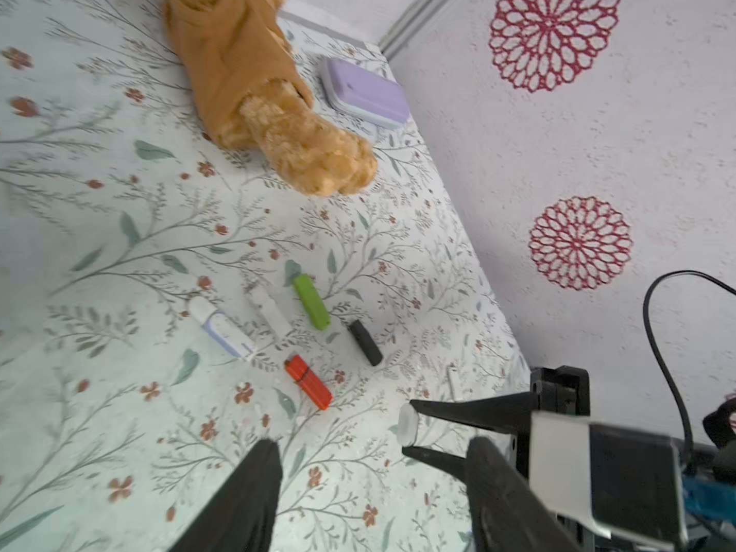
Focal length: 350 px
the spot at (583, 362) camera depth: 72 cm
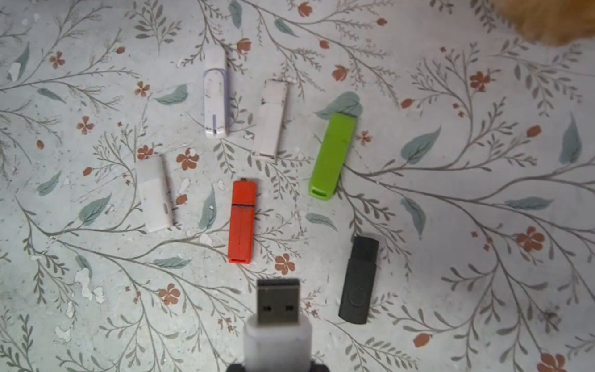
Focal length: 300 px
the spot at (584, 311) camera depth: 20 cm
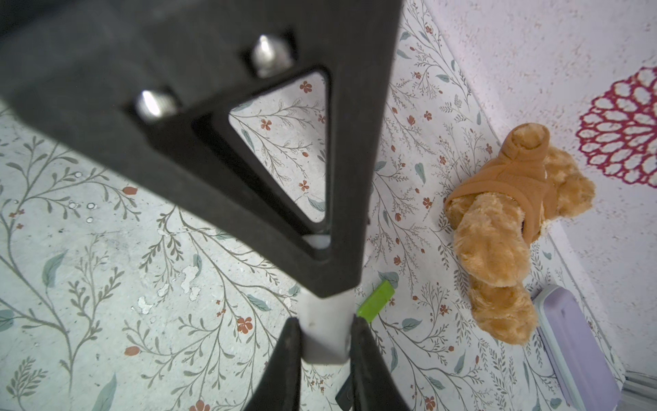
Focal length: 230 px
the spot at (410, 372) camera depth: 29 cm
